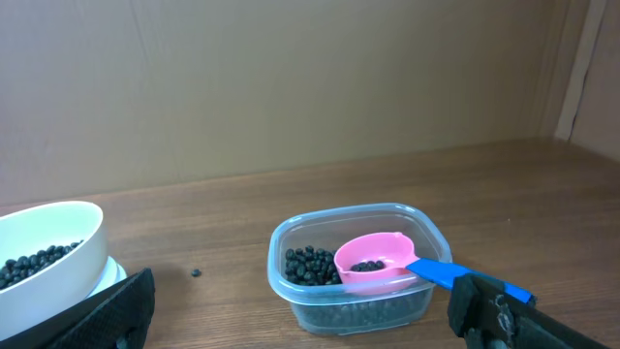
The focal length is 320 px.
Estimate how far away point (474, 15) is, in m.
0.54
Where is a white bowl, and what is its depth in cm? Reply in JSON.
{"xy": [59, 223], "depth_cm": 37.0}
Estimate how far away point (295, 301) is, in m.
0.25
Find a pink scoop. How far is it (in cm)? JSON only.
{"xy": [388, 247], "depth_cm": 31.7}
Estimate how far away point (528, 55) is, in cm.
56.9
